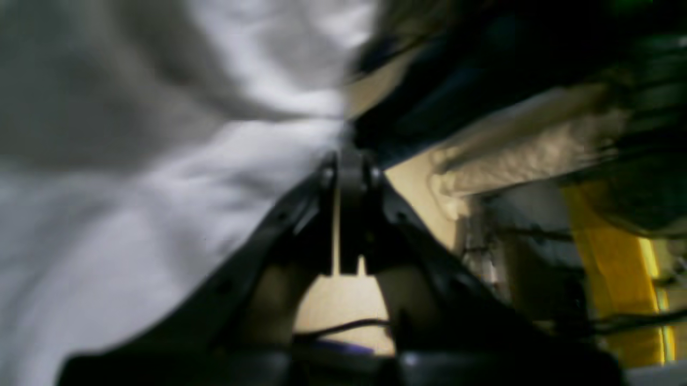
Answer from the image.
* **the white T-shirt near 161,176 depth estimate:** 14.9 cm
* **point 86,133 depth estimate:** 13.0 cm
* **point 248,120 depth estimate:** 18.6 cm
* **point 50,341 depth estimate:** 10.9 cm
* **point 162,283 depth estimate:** 12.5 cm
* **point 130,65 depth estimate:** 14.4 cm
